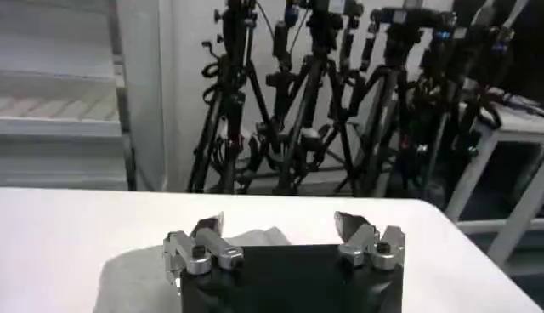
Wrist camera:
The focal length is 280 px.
Estimate the camera's range to the point at x=364, y=164. Use cm. 100.4 cm.
Estimate the camera's range to the point at x=442, y=150. Use cm. 101.9 cm.
Estimate the camera's range to the point at x=390, y=86. Use cm. 92.0 cm.
Estimate the camera's range to the point at x=475, y=105. Use cm. 90.6 cm.
Estimate the camera's range to the point at x=65, y=290. Use cm. 22.9 cm.
Estimate the camera's range to the point at x=97, y=241. Use cm. 27.6 cm.
Compute the depth of the point at x=199, y=43 in camera coordinates. Use cm. 114.7 cm.
